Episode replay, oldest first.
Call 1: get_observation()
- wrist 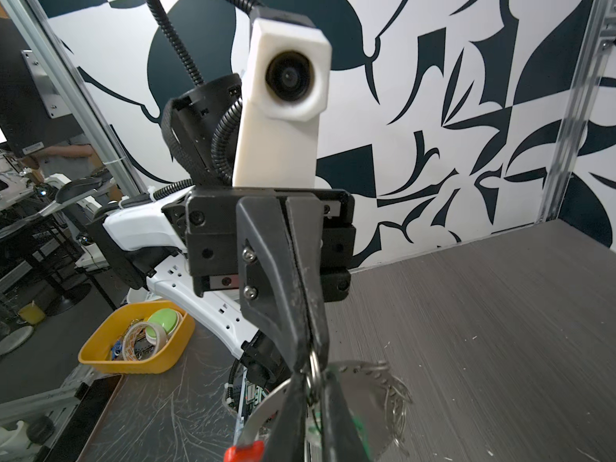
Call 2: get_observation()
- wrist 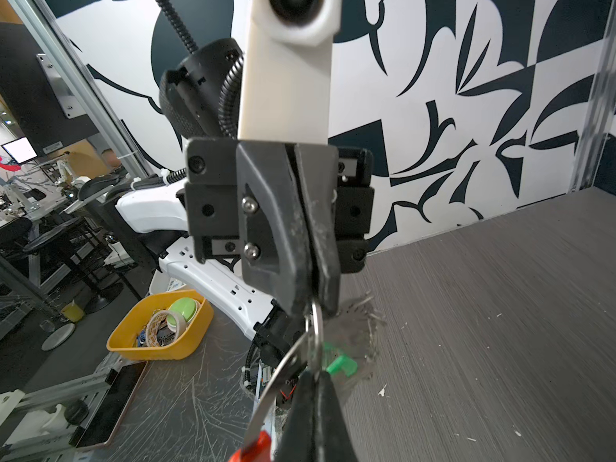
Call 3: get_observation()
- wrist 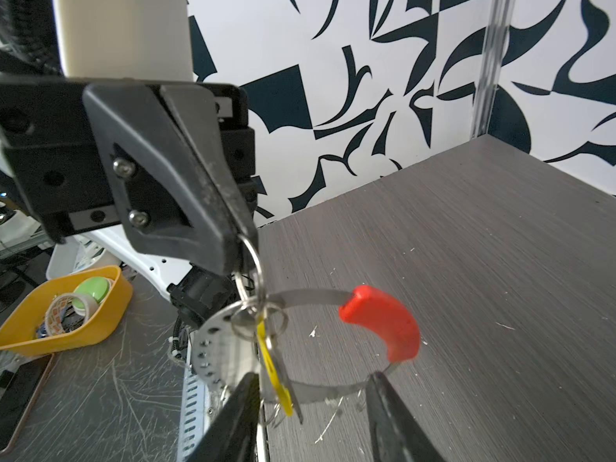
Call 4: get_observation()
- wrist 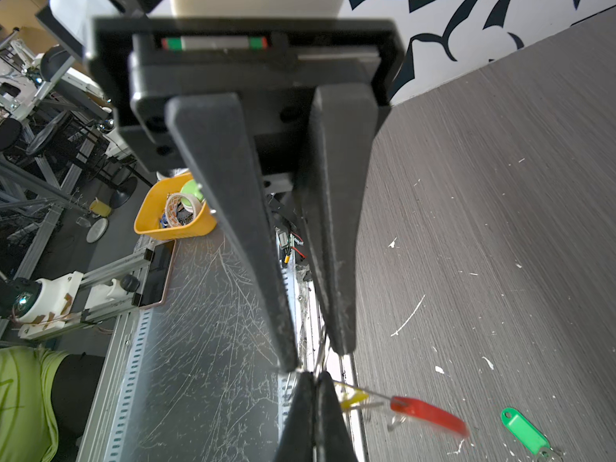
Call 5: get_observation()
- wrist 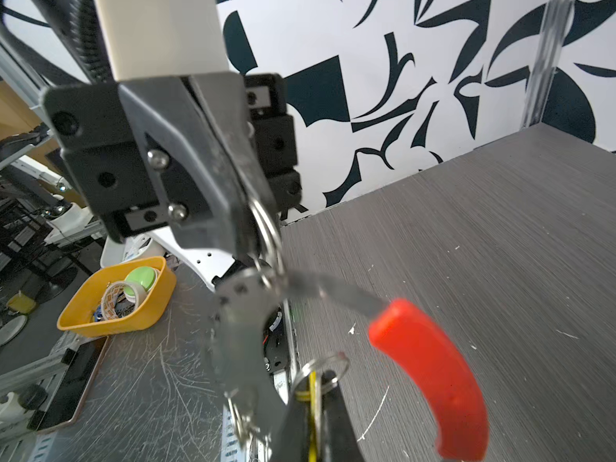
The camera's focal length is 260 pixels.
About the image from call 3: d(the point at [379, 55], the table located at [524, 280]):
520 millimetres
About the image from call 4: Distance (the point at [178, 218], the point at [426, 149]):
606 millimetres
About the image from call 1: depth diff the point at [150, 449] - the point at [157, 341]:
-119 millimetres
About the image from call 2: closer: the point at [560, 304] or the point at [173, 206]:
The point at [173, 206]
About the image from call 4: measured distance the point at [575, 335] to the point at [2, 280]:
1127 millimetres
